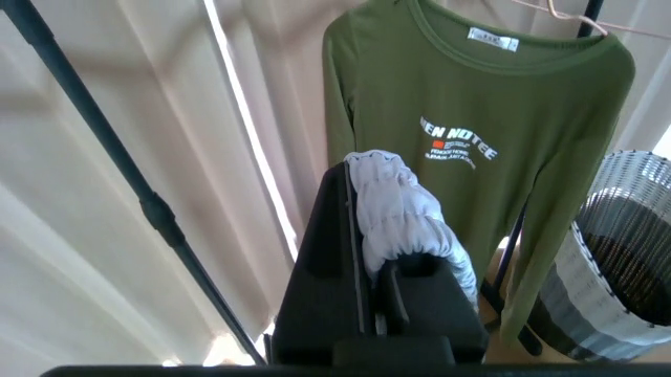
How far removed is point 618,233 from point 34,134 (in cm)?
145.2

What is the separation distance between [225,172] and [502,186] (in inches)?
20.24

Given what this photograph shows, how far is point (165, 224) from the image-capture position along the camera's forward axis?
18.95 inches

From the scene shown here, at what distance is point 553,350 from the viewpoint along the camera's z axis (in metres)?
0.997

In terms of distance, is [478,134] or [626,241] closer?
[478,134]

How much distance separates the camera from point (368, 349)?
0.065 meters

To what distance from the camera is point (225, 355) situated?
113.9 centimetres

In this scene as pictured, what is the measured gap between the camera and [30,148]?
53.8 centimetres

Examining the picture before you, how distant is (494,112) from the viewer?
1.605 ft

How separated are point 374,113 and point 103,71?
42.9 centimetres

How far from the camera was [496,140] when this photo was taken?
20.19 inches

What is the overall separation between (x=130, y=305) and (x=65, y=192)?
33.3 centimetres

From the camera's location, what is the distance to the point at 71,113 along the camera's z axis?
0.570 metres

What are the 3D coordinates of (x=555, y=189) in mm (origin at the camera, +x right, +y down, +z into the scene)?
(327, 5, 498)

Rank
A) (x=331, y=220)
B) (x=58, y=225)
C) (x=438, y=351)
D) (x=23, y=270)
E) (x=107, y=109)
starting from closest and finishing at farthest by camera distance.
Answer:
(x=438, y=351)
(x=331, y=220)
(x=107, y=109)
(x=58, y=225)
(x=23, y=270)

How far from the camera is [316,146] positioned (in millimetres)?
763

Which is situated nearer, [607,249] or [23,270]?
[23,270]

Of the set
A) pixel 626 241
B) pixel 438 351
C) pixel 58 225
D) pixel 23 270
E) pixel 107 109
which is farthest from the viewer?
pixel 626 241

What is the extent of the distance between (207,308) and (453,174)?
2.618 feet

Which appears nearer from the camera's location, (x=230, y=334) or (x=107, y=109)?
(x=107, y=109)

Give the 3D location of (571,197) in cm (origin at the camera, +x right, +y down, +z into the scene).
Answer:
(34.3, 1.7, 48.6)

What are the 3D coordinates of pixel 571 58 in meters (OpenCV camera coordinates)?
(0.278, -0.147, 0.395)

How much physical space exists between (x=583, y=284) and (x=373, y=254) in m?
0.872
